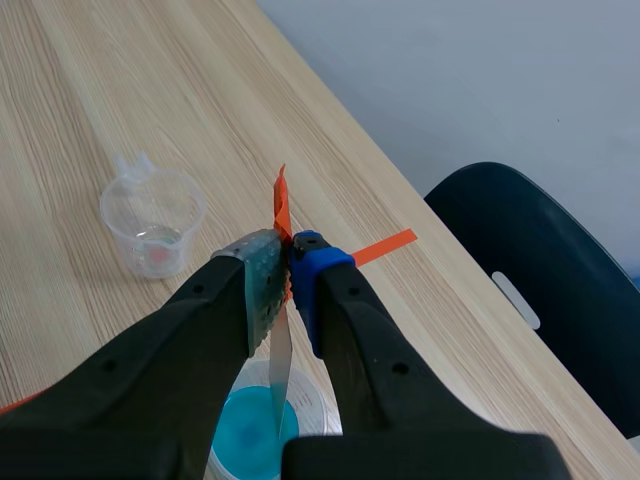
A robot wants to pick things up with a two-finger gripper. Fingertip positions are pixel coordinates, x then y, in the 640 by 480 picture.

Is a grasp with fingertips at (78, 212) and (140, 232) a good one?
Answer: Yes

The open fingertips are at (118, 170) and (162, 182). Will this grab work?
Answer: No

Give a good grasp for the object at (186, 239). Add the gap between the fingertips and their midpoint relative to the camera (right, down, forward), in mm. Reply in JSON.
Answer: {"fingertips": [[179, 212], [212, 211]], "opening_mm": 33, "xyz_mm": [-136, -28, 411]}

